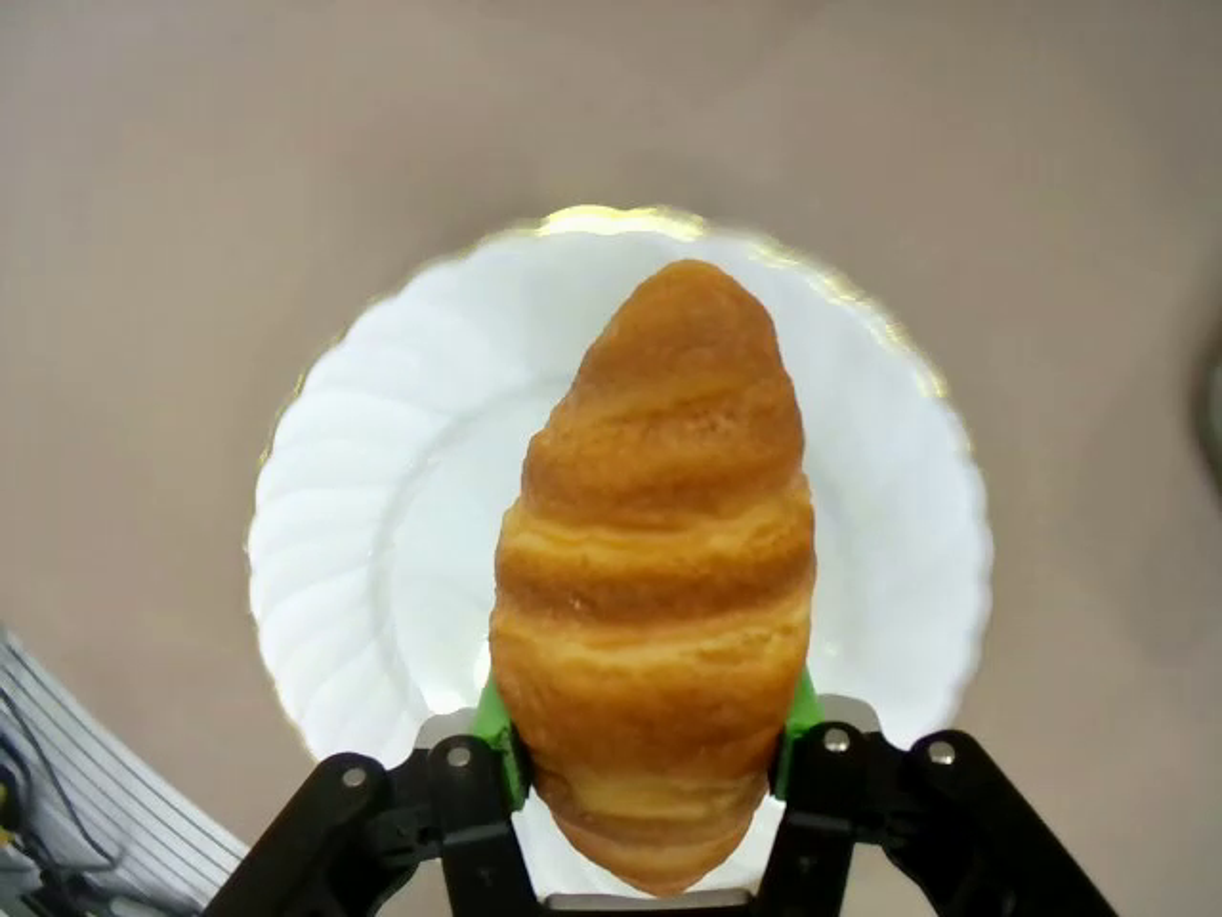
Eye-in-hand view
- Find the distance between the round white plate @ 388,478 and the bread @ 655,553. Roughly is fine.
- 4 inches
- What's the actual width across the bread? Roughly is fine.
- 2 inches
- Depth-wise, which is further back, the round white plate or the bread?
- the round white plate
